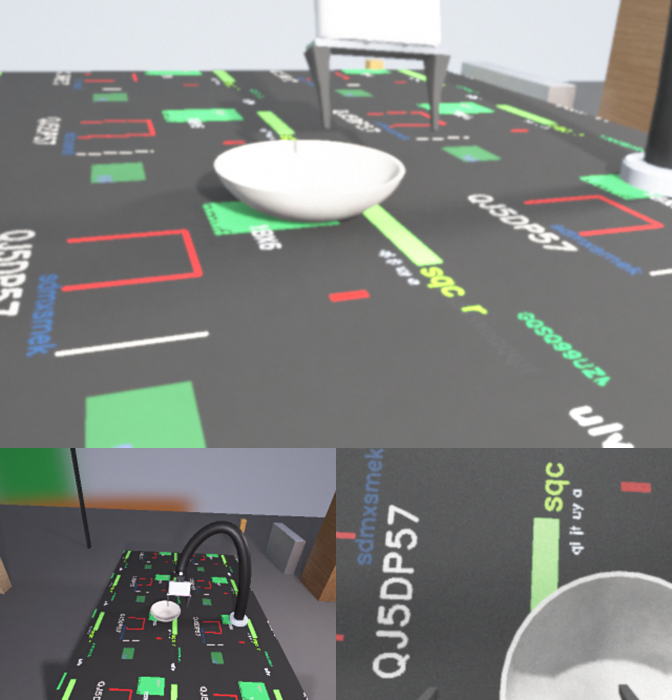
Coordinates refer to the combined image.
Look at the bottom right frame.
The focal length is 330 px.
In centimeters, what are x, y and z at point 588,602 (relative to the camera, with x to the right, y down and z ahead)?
(5.9, 2.0, 22.1)

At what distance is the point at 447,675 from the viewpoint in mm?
234

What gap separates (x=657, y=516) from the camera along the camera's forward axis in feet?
0.820

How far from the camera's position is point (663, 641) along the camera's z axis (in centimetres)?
22.0

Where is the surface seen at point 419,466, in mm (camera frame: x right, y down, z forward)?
(-64, -82, 271)

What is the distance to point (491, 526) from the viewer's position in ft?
0.842

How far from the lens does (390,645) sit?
0.242 meters

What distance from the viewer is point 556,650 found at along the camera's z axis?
22.5cm

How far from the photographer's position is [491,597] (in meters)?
0.244

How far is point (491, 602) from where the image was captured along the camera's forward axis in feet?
0.799

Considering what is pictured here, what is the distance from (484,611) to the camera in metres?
0.243
